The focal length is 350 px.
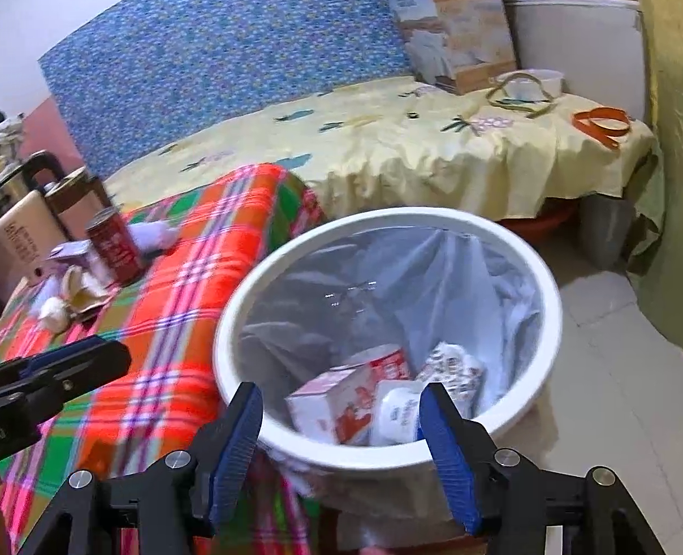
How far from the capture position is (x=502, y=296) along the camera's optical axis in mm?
262

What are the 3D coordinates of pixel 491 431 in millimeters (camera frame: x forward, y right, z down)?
(137, 69, 69)

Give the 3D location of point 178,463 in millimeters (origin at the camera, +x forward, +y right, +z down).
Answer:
(68, -39, 44)

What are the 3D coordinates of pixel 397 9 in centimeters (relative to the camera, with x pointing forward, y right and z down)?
(105.7, 22.0, -105.6)

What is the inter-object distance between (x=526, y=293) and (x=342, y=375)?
15.1 cm

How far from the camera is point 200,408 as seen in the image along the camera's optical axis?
20.3 centimetres

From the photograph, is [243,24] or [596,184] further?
[243,24]

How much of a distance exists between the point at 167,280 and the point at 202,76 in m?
1.333

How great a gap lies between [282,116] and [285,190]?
0.896 meters

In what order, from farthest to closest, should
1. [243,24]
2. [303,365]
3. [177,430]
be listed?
[243,24], [303,365], [177,430]

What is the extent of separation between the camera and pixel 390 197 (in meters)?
0.641

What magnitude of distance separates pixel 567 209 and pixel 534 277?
0.819 meters

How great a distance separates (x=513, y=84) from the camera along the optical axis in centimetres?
84.8

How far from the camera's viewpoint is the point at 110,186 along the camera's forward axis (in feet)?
3.889

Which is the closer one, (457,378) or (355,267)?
(457,378)

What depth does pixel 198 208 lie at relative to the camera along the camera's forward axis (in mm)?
459

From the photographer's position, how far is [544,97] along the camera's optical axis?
77.6 centimetres

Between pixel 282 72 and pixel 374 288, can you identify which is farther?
pixel 282 72

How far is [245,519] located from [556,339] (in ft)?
0.759

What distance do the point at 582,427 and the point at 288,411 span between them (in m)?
0.634

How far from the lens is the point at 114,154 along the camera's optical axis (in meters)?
1.341

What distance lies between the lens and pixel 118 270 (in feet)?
1.094

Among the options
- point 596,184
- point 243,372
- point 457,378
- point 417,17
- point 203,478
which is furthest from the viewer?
point 417,17
